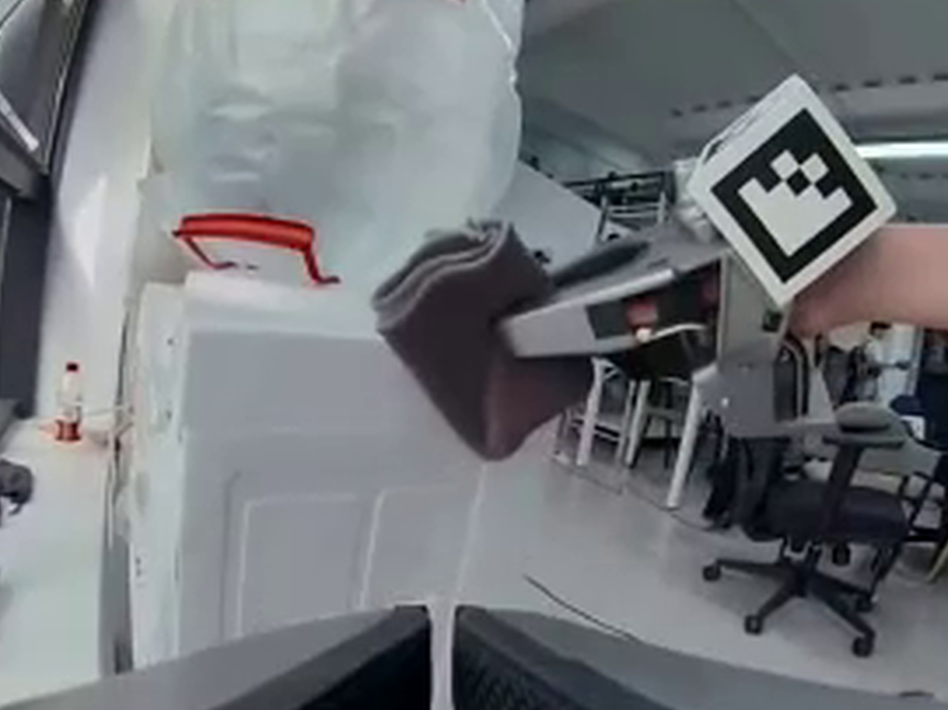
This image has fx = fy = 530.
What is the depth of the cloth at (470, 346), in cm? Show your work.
Physical size: about 7.8 cm
Endpoints: (421, 384), (540, 293)
Apparent size = sqrt((540 - 421)^2 + (384 - 293)^2) = 150 px
Depth = focal length * physical size / apparent size = 530 * 7.8 / 150 = 27.6 cm
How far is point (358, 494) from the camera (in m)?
0.304
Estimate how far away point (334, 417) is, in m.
0.287
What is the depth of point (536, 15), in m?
2.943
